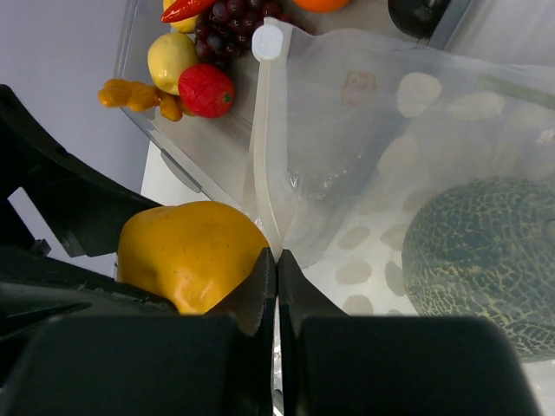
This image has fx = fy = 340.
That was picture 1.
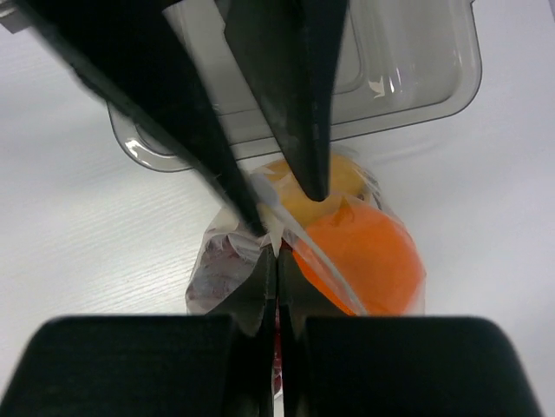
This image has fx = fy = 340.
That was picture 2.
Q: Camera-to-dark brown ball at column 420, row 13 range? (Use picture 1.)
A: 250 millimeters
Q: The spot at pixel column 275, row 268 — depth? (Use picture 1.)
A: 122 millimeters
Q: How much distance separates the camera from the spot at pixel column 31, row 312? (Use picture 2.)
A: 328 millimeters
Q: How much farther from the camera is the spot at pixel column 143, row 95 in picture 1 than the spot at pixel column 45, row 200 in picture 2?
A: 116 millimeters
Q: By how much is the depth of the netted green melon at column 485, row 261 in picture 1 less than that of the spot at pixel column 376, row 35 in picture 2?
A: 117 millimeters
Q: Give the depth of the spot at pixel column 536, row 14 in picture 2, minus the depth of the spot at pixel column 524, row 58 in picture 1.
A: 139 millimeters
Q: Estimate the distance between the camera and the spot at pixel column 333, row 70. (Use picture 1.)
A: 340 millimeters
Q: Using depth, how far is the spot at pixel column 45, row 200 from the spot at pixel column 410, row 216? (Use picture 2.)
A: 376 millimeters
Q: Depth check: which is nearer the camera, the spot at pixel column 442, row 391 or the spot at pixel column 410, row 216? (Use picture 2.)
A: the spot at pixel column 442, row 391
